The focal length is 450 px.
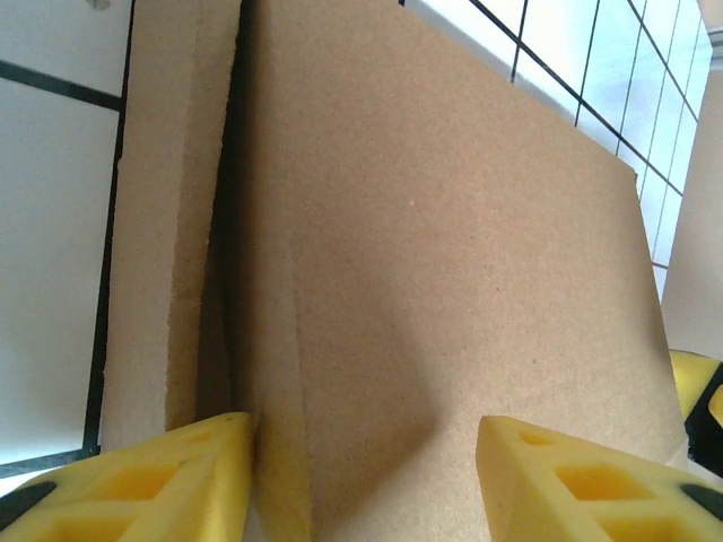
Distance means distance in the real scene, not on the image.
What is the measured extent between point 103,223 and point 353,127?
75mm

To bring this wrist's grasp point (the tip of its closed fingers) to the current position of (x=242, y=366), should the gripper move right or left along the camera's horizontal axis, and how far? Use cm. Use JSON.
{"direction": "left", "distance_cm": 2.5}

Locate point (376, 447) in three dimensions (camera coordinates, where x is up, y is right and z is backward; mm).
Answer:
(-34, 3, -86)

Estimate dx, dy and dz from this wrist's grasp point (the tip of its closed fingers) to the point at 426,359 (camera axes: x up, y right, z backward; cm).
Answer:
(1.4, 1.4, -0.9)

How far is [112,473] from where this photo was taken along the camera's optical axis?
6.8 centimetres

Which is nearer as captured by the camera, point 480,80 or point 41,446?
point 41,446

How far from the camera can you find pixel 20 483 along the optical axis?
11.8cm

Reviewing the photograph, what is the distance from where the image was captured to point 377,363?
91 mm

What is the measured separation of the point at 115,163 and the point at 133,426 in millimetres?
70

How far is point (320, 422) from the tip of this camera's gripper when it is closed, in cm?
1.9

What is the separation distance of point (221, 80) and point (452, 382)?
85mm

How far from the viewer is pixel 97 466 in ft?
0.226

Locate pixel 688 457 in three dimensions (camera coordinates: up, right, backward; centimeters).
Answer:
(-11.6, 20.8, -27.9)

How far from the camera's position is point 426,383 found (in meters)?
0.101

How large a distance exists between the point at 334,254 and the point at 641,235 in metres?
0.236

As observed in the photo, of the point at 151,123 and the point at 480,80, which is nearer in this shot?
the point at 151,123

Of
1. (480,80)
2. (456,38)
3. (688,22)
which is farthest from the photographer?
(688,22)

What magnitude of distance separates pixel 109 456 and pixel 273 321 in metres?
0.034

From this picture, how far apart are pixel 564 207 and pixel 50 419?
0.190m

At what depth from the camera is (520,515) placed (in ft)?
0.235

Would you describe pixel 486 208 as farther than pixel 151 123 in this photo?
Yes

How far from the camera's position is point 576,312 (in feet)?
0.559

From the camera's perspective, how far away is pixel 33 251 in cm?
11.2

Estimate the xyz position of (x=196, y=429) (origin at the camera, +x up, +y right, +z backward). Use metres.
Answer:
(-0.029, -0.030, -0.082)

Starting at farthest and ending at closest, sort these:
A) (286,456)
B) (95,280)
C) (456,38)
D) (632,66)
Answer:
(632,66)
(456,38)
(95,280)
(286,456)

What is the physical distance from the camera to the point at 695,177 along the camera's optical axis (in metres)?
0.638

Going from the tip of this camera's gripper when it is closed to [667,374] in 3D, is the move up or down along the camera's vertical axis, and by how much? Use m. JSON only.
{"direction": "down", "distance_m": 0.023}
